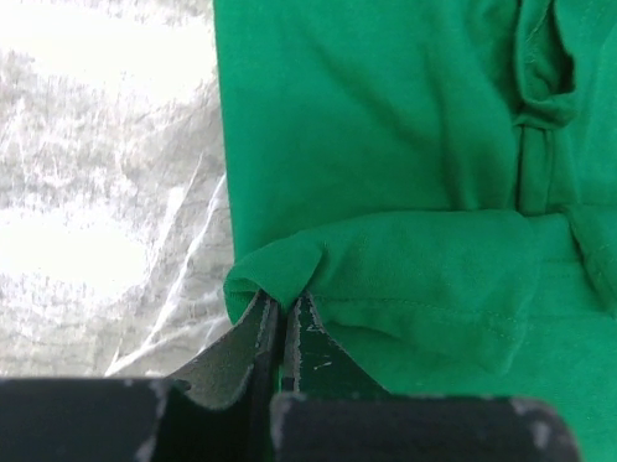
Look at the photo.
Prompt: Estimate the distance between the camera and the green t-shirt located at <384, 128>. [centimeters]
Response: Roughly 17.5 centimeters from the viewpoint.

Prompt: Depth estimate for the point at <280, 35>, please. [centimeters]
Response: About 16.5 centimeters.

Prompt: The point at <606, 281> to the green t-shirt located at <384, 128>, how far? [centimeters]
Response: Best guess: 9.7 centimeters.

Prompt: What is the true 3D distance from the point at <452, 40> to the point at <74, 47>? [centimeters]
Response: Estimated: 12.8 centimeters.

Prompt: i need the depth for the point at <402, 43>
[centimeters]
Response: It's about 16.9 centimeters away.

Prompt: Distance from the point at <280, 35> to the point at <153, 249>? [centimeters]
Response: It's about 9.0 centimeters.

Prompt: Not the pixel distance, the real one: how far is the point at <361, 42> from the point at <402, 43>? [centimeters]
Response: Close to 1.4 centimeters.

